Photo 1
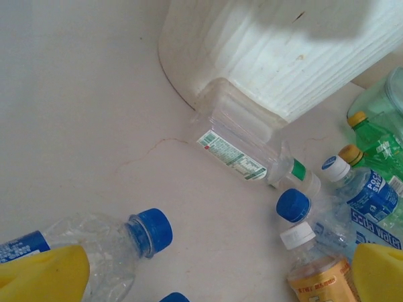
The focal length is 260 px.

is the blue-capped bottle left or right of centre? left
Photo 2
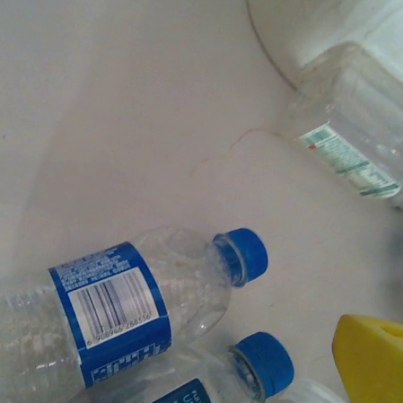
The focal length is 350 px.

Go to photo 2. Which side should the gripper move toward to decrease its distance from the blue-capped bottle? left
